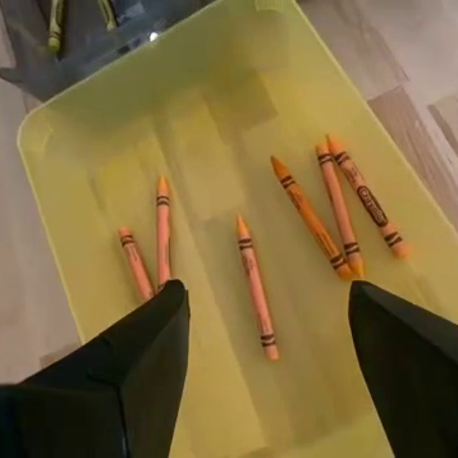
the yellow bin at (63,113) left or right of hand: left
Up or down in image to aim the jaws at the yellow bin: up
range to the crayons from gripper tips (inches): 6
the yellow bin depth value (inches): 11
